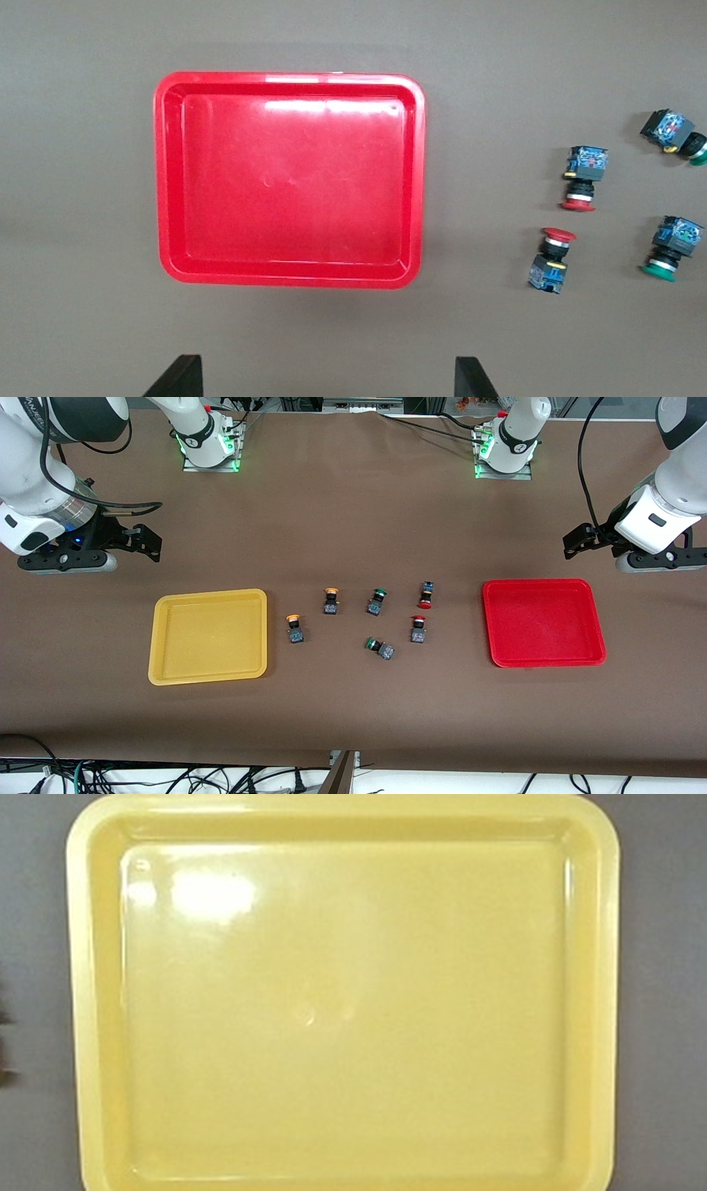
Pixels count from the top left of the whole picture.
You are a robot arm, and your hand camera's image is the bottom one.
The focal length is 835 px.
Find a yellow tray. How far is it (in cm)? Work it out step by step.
Position in the image: (343, 805)
Edges: (73, 1009), (615, 1009)
Span in pixels = 615 - 73 = 542 px
Physical span ~ 33.6 cm
Distance = focal length * physical span / span in pixels = 835 * 33.6 / 542 = 51.8 cm
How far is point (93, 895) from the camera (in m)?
0.504
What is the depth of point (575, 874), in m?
0.528
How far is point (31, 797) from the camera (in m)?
0.519
